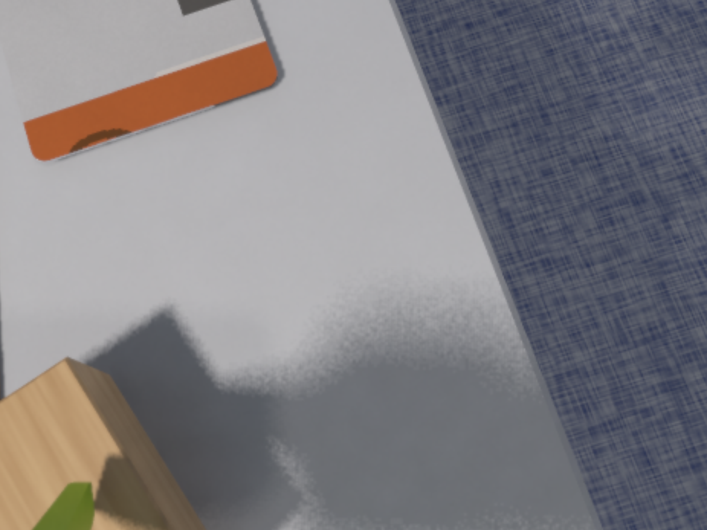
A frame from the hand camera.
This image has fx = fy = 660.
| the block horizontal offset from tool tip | 4.8 cm to the left. |
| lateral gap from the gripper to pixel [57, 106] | 7.2 cm to the left. |
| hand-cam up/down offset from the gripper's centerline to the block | 0.5 cm down. |
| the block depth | 10.1 cm. |
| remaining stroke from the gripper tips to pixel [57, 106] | 6.5 cm. |
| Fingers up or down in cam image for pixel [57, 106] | Up. |
